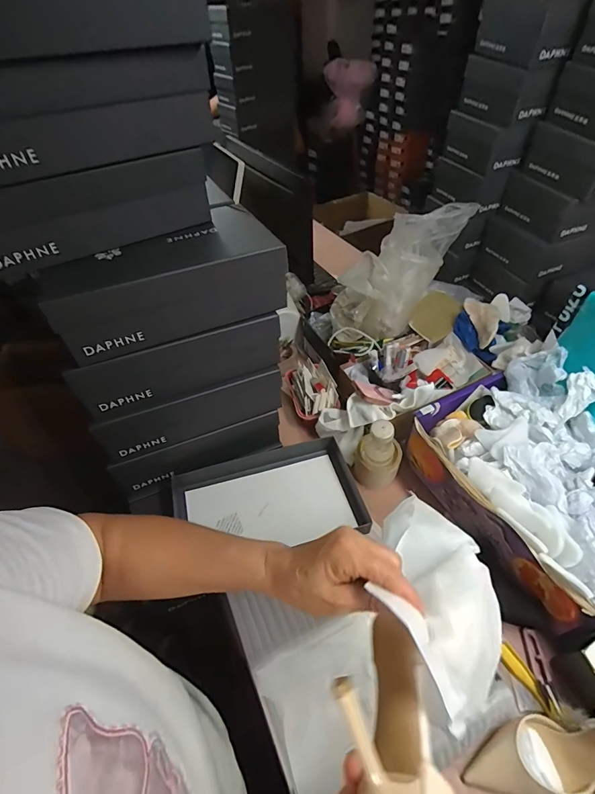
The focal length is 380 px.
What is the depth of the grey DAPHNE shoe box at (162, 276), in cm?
53.9
